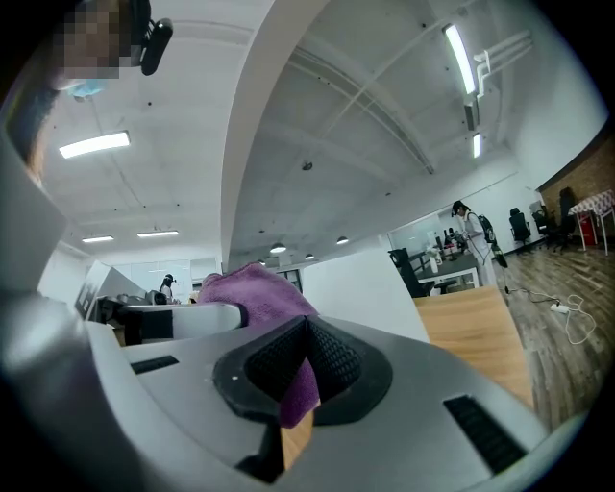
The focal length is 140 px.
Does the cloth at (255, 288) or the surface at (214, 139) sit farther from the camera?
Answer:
the surface at (214, 139)
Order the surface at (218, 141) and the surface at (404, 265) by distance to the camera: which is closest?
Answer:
the surface at (404, 265)
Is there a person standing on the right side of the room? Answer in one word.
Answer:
Yes
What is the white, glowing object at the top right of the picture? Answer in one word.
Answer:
Light
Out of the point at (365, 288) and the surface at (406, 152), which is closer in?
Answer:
the point at (365, 288)
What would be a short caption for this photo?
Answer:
Gripper holding a purple cloth indoors
